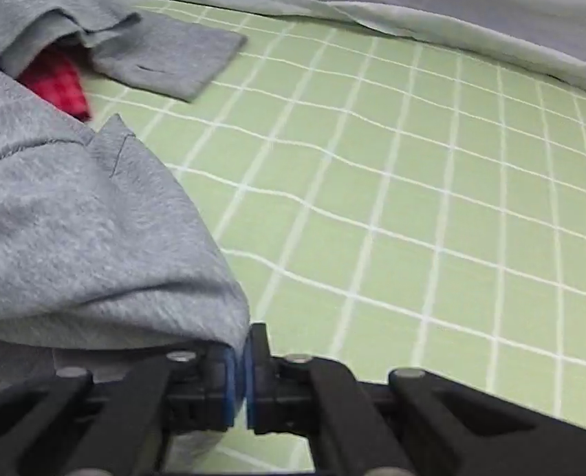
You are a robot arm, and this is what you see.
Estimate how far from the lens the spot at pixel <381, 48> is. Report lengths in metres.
About 0.411 m.
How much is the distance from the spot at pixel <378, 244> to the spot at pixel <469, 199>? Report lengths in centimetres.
About 7.4 cm.
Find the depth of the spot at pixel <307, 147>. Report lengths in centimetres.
About 31.4 cm.
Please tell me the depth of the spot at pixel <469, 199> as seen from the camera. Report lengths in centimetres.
About 30.0 cm.
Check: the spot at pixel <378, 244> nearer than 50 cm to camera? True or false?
True.
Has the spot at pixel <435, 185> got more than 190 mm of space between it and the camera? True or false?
True.
